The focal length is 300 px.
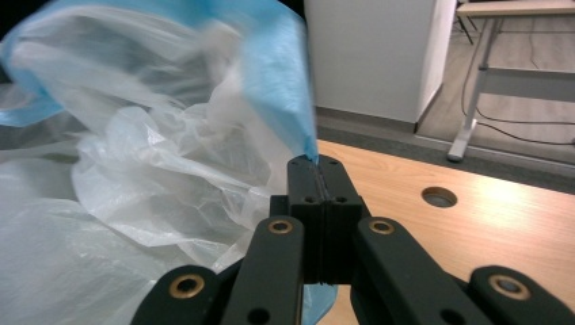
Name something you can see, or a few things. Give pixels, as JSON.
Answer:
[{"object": "bag", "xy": [168, 168]}]

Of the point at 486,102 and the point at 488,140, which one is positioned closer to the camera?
the point at 488,140

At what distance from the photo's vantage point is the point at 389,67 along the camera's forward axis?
171.3 cm

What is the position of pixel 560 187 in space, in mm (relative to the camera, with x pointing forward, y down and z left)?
(1321, 116, -1235)

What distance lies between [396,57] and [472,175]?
1.379 metres

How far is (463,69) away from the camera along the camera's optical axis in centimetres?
263.7

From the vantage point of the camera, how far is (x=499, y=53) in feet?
9.531

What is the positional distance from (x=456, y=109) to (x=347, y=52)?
0.871m

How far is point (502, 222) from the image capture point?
390 millimetres

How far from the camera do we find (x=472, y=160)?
1548 millimetres

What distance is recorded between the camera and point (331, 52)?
1.865 metres

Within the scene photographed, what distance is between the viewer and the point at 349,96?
6.434 ft

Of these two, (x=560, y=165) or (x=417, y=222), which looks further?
(x=560, y=165)

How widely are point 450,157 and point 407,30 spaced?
715mm

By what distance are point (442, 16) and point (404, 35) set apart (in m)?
0.331

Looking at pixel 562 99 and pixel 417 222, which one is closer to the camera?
pixel 417 222

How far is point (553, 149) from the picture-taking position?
5.076ft

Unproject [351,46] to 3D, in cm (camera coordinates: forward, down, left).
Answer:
(177.2, -69.6, -39.3)
